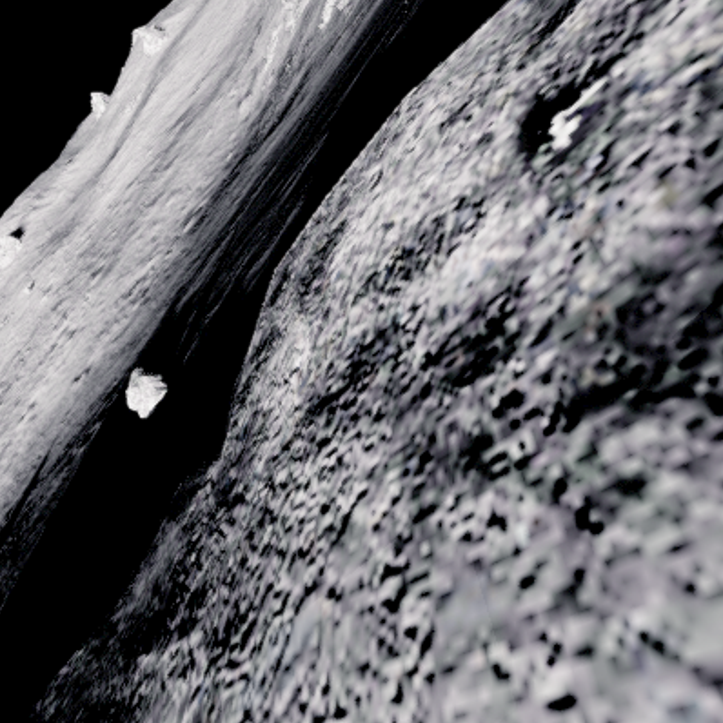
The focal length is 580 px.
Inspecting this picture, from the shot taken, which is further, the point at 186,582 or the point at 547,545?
the point at 186,582

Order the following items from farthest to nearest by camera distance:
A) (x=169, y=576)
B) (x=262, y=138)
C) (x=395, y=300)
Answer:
(x=262, y=138) → (x=169, y=576) → (x=395, y=300)

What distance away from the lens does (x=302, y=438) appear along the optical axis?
1.80m

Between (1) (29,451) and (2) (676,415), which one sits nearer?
(2) (676,415)

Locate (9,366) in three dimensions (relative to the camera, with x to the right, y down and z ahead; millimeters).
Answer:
(-26953, 372, 41677)

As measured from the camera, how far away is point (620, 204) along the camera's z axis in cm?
116

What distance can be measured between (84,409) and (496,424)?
22.6 meters

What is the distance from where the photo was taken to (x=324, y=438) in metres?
1.69

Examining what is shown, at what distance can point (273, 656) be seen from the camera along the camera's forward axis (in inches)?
56.2

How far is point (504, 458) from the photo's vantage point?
3.68 ft

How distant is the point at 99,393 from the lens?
20224 mm

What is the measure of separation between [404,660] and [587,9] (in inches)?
62.4

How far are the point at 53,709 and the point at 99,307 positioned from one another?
106ft

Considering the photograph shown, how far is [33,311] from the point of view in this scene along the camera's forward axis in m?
43.8

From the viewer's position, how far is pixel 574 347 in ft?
3.67

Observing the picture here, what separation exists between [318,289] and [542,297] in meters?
1.07

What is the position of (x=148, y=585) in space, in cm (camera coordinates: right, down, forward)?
(-90, 92, 246)

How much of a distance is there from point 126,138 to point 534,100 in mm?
57344

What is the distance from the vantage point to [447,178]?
170 cm

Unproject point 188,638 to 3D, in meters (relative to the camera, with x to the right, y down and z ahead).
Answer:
(-0.55, 0.85, 1.86)

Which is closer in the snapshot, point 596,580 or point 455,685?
point 596,580

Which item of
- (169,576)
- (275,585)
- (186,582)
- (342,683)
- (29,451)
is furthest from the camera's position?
(29,451)

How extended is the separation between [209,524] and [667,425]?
1673 mm
